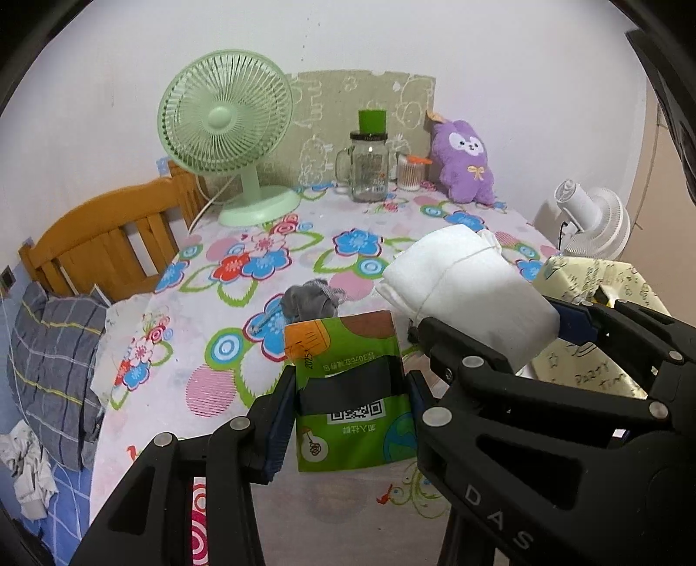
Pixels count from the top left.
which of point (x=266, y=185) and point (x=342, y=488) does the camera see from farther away Farther: point (x=266, y=185)
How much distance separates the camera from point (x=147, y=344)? Close to 0.257m.
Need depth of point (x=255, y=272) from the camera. It's 0.351m away.
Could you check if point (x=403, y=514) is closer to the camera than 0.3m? yes
